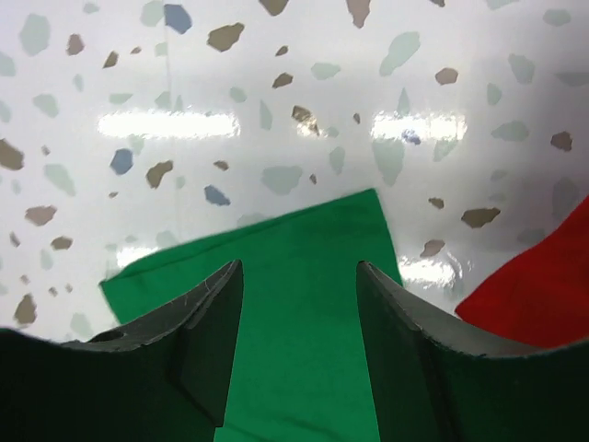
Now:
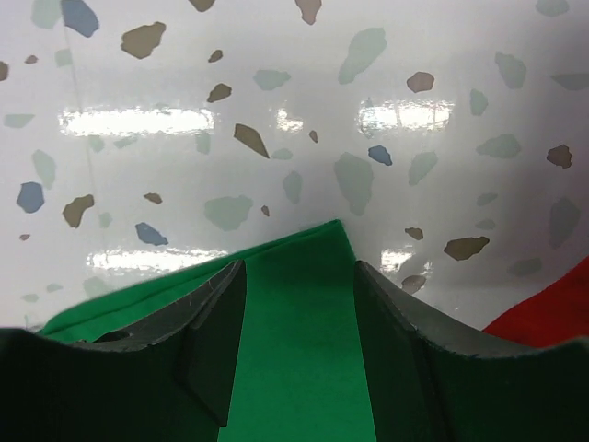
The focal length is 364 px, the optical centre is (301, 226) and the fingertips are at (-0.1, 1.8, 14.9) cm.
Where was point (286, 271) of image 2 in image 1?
[327, 231]
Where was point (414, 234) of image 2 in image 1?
[436, 203]
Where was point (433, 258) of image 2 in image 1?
[452, 225]
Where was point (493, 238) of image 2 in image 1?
[504, 209]
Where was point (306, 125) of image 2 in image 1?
[351, 109]
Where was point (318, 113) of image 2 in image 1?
[361, 100]
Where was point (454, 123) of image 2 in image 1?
[472, 111]
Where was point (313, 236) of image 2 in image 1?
[351, 202]
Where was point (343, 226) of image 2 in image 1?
[377, 194]
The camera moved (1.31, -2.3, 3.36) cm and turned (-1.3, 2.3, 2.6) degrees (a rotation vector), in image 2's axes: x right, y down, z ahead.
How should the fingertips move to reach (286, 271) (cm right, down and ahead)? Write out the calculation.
Same point in image 1: (327, 231)
Lens distortion: small
Corrected for the turn = (327, 231) rotated by (1.3, -2.3, -2.6) degrees = (312, 222)
Parallax in y = 222 - 271 = -49 px
Pixels from centre = 222 - 226 = -4 px
Depth = (focal length * move down - pixels from centre * move ahead) / parallax = (364 * (-2.3) - (-4) * 3.36) / (-49) = (-837.2 - (-13.44)) / (-49) = -823.76 / (-49) = 16.8 cm
Right of the camera = (x - centre x) * depth / focal length = (286 - 301) * 16.8 / 364 = -0.7 cm
Down from the camera = (y - centre y) * depth / focal length = (271 - 226) * 16.8 / 364 = 2.1 cm
Offset = (right, down, depth) - fingertips = (-0.7, 2.1, 16.8) - (-0.1, 1.8, 14.9) = (-0.6, 0.3, 1.9) cm
If I closed now, would that point be between the fingertips? maybe
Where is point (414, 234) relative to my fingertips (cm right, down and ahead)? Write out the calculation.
Same point in image 1: (436, 203)
Lens distortion: small
Corrected for the turn = (436, 203) rotated by (1.3, -2.3, -2.6) degrees = (419, 189)
Parallax in y = 189 - 234 = -45 px
Pixels from centre = 189 - 226 = -37 px
Depth = (focal length * move down - pixels from centre * move ahead) / parallax = (364 * (-2.3) - (-37) * 3.36) / (-45) = (-837.2 - (-124.32)) / (-45) = -712.88 / (-45) = 15.8 cm
Right of the camera = (x - centre x) * depth / focal length = (414 - 301) * 15.8 / 364 = 4.9 cm
Down from the camera = (y - centre y) * depth / focal length = (234 - 226) * 15.8 / 364 = 0.3 cm
Offset = (right, down, depth) - fingertips = (4.9, 0.3, 15.8) - (-0.1, 1.8, 14.9) = (5.0, -1.5, 0.9) cm
If I closed now, would that point be between the fingertips? no
